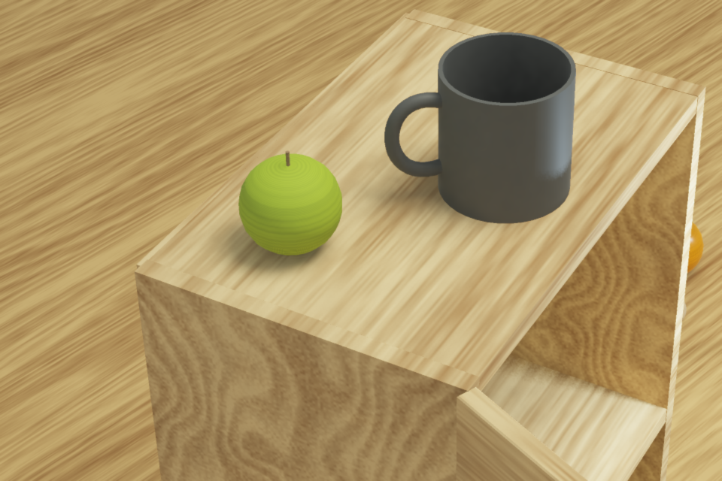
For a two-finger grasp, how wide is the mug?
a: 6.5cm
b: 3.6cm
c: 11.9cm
c

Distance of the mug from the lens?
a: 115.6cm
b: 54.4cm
a

